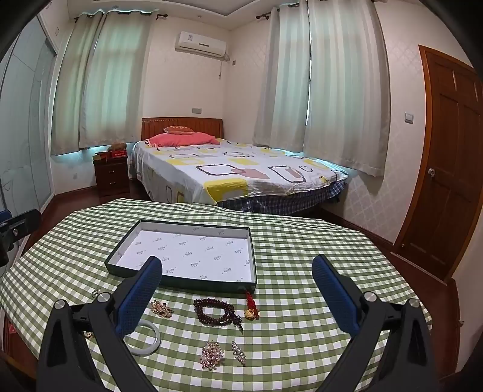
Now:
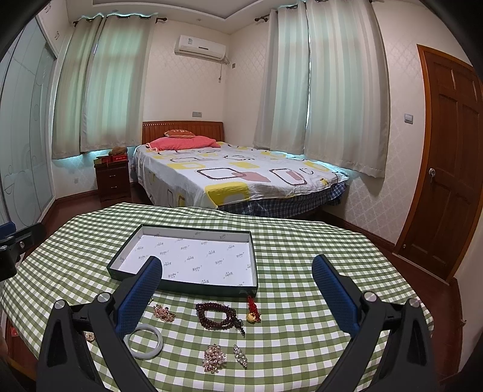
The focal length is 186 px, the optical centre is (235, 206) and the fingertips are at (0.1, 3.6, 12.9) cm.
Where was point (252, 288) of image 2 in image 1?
[251, 284]
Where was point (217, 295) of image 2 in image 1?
[215, 291]
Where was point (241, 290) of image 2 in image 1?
[239, 286]
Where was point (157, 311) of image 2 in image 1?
[154, 306]
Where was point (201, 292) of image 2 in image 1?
[199, 288]
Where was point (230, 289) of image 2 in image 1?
[228, 285]
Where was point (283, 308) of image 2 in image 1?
[282, 305]
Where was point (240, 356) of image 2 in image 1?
[238, 352]
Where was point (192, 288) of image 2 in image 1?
[190, 284]
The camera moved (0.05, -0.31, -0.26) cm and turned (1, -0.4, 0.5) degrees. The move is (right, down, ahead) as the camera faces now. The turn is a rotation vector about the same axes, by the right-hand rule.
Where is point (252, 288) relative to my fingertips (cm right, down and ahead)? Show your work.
Match in image 1: (251, 284)
Lens distortion: small
Without the rotation = (251, 284) rotated by (-1, 0.4, -0.5) degrees = (253, 288)
Shift in x = 253 − 252 = 1 px, too small to triangulate
Estimated depth ≈ 32.7 cm
Right of the camera ≈ 3.4 cm
Down from the camera ≈ 15.5 cm
Offset = (right, down, depth) − fingertips = (3.4, 15.5, 32.7) − (0.1, 3.6, 12.9) = (3.3, 11.9, 19.8) cm
Would closing now pinch that exact spot? no
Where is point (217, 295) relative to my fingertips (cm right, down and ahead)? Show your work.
Match in image 1: (215, 291)
Lens distortion: small
Without the rotation = (215, 291) rotated by (-1, 0.4, -0.5) degrees = (217, 295)
Shift in x = 217 − 217 = 0 px, too small to triangulate
Estimated depth ≈ 33.7 cm
Right of the camera ≈ -3.5 cm
Down from the camera ≈ 17.6 cm
Offset = (right, down, depth) − fingertips = (-3.5, 17.6, 33.7) − (0.1, 3.6, 12.9) = (-3.6, 14.0, 20.8) cm
Would closing now pinch that exact spot? no
